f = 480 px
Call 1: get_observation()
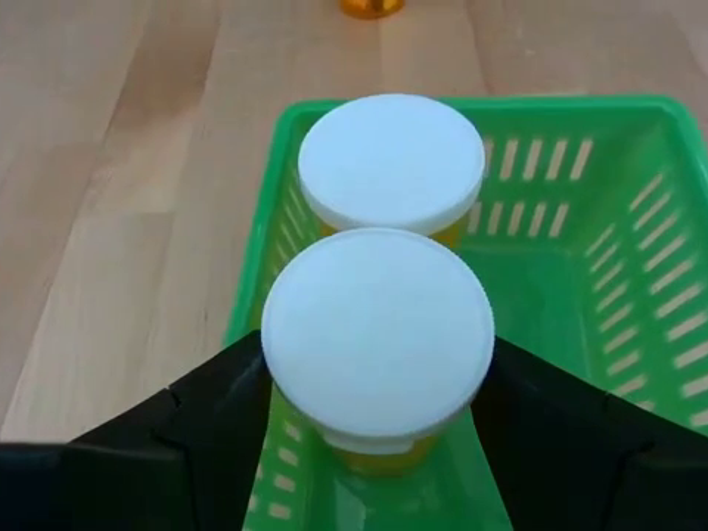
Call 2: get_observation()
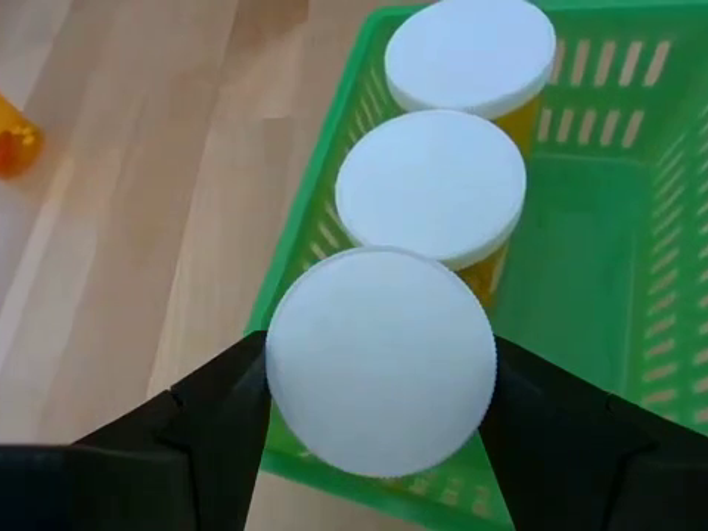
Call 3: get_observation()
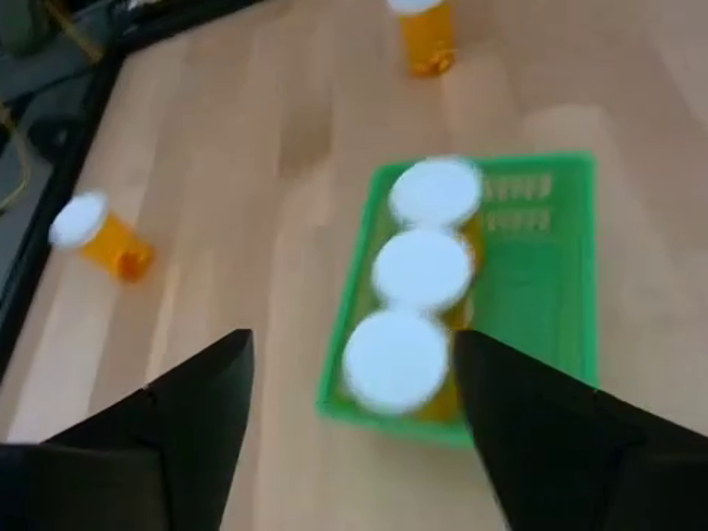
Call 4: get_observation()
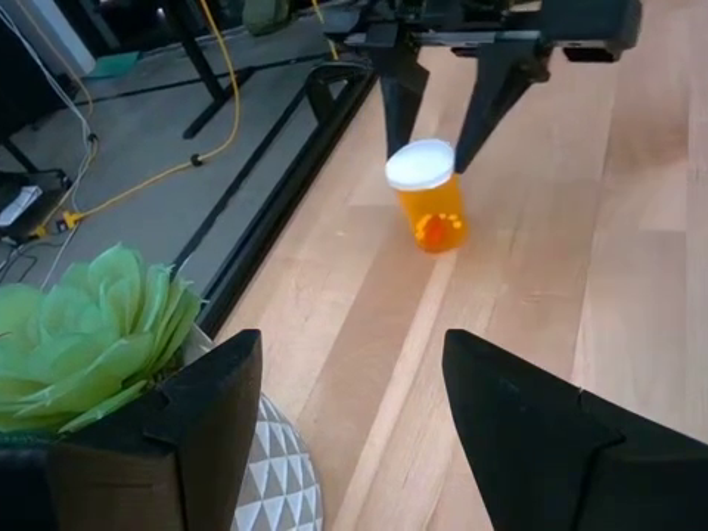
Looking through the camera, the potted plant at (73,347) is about 15 centimetres away.
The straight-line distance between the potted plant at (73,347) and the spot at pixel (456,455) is 19 centimetres.
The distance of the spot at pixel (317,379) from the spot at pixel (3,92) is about 471 centimetres.
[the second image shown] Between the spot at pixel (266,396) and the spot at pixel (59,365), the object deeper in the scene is the spot at pixel (59,365).
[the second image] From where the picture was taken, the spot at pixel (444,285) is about 9 centimetres away.
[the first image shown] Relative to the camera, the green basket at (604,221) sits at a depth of 16 centimetres.
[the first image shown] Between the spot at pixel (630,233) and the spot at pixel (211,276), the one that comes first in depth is the spot at pixel (630,233).
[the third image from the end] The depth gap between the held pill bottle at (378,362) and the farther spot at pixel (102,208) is 14 centimetres.
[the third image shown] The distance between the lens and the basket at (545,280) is 28 centimetres.
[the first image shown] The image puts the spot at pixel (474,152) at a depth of 12 centimetres.
